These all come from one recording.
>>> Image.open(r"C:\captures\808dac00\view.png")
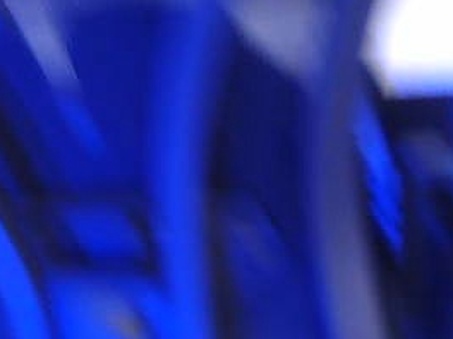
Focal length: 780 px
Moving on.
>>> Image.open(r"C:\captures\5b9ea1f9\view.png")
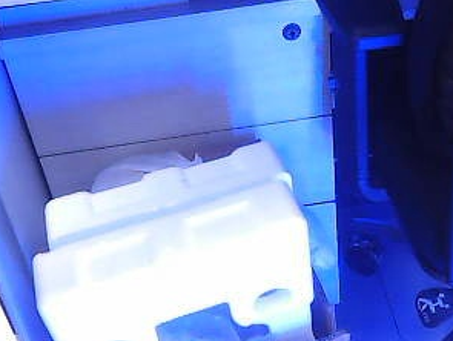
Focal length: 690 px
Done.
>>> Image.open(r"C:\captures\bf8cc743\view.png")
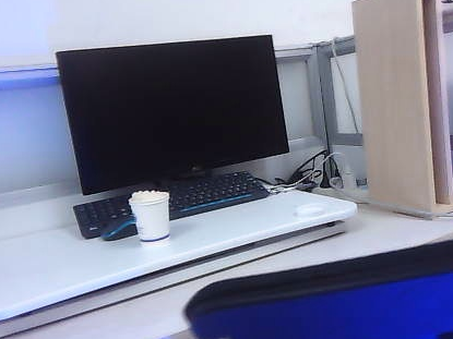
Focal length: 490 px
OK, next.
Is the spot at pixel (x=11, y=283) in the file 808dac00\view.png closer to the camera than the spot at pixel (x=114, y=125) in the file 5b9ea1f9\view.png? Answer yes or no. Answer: yes
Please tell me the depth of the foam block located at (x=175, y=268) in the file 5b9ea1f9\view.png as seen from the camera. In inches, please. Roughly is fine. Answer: roughly 26 inches
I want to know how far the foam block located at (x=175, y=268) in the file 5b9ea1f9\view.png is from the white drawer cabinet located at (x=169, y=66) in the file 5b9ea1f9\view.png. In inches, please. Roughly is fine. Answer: roughly 10 inches
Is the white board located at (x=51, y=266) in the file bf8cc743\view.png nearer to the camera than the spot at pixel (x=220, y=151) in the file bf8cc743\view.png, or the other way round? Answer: the white board located at (x=51, y=266) in the file bf8cc743\view.png
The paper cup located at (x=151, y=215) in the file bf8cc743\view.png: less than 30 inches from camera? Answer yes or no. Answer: no
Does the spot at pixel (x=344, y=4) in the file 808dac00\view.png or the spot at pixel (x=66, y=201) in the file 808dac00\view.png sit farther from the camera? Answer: the spot at pixel (x=66, y=201) in the file 808dac00\view.png
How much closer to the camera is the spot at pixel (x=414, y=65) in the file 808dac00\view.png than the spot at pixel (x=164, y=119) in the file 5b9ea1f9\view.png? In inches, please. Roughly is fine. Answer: 8 inches
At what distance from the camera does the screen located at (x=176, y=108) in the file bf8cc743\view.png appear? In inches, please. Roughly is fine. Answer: roughly 48 inches
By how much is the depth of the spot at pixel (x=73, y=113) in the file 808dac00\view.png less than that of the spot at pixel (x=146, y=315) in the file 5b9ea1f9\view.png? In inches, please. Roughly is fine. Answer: 8 inches
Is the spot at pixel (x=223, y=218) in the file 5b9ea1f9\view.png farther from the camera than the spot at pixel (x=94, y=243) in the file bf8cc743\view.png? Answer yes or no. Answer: no
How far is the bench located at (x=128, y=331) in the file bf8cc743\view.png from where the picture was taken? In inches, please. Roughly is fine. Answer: roughly 28 inches
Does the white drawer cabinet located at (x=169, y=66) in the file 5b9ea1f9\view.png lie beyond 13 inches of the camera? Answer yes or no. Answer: yes
